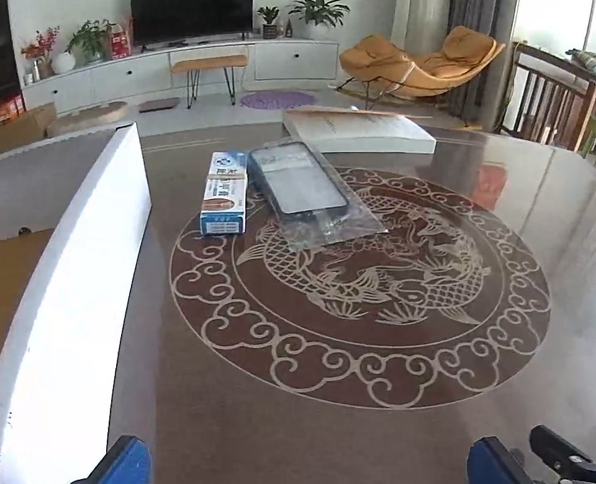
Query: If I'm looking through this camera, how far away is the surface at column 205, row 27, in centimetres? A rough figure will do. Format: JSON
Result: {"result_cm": 254}
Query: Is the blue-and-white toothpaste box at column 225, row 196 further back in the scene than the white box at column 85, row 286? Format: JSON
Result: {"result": true}
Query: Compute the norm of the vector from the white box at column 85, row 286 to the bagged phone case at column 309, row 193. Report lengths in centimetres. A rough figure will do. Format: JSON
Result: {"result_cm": 25}
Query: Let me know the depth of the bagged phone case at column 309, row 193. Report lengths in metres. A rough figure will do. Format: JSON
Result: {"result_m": 0.40}
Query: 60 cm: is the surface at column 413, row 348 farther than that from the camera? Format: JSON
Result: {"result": false}
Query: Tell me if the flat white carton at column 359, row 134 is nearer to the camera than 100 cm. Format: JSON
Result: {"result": true}
